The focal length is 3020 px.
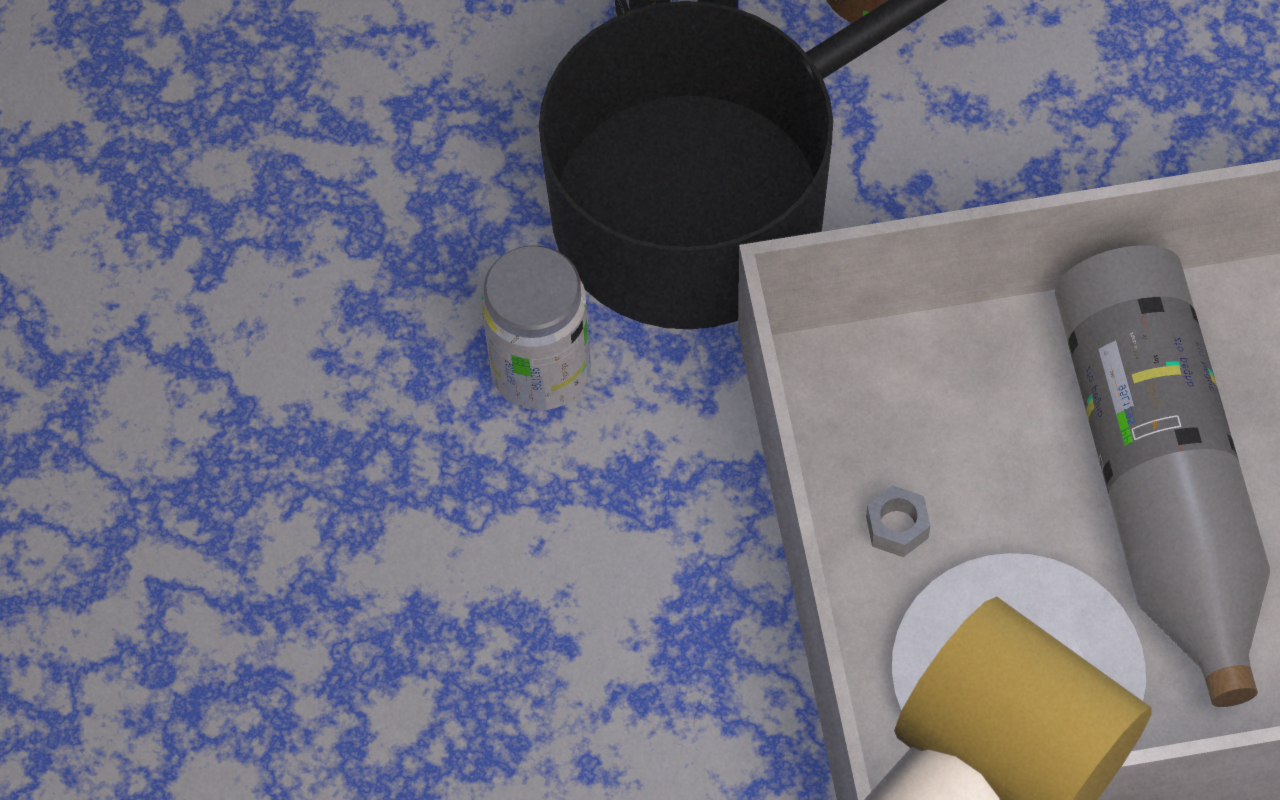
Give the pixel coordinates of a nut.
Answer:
[902,504]

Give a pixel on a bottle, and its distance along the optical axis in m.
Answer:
(1168, 458), 1.957 m

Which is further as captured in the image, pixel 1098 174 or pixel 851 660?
pixel 1098 174

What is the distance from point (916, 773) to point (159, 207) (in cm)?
104.6

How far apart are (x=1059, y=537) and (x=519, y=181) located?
0.466 m

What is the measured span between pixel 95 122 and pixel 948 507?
0.682 metres

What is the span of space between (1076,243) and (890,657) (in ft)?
1.031

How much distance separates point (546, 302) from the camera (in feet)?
6.520

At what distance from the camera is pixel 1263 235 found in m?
2.097

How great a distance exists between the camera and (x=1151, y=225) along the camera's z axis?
2.057 metres

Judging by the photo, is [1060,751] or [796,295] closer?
[1060,751]

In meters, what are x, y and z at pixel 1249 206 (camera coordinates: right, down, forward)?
(0.414, -0.132, 2.056)

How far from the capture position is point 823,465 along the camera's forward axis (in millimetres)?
2057

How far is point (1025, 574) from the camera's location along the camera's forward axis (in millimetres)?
2002

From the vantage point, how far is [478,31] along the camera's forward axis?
2228 mm

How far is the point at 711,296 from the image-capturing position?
2.069m

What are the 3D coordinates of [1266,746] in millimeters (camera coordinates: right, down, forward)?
(382, 211, 1842)

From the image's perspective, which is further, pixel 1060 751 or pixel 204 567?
pixel 204 567

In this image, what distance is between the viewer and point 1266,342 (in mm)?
2092
